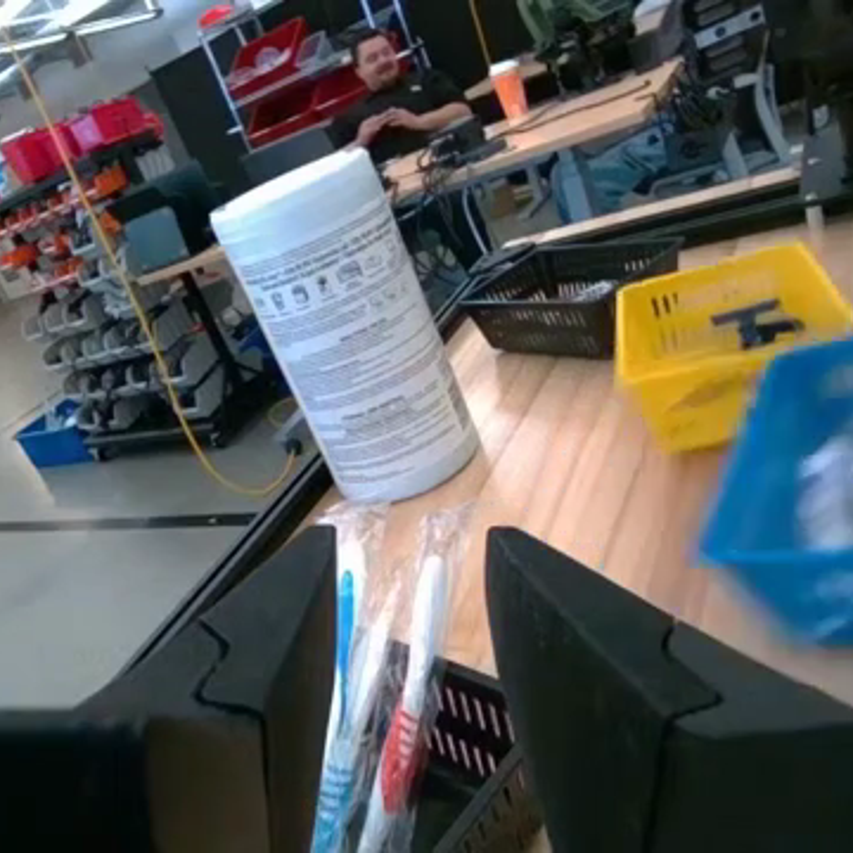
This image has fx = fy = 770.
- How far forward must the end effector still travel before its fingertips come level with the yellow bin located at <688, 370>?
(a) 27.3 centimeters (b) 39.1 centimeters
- (a)
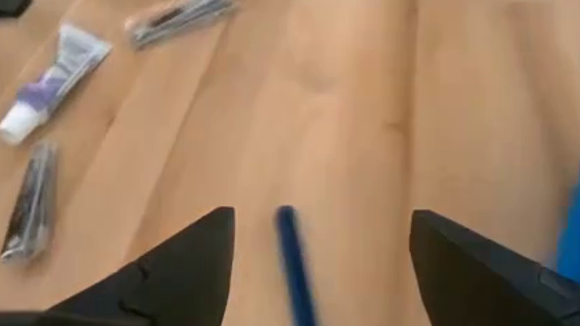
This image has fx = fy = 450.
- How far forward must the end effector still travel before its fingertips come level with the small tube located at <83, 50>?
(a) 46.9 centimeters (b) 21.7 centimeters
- (b)
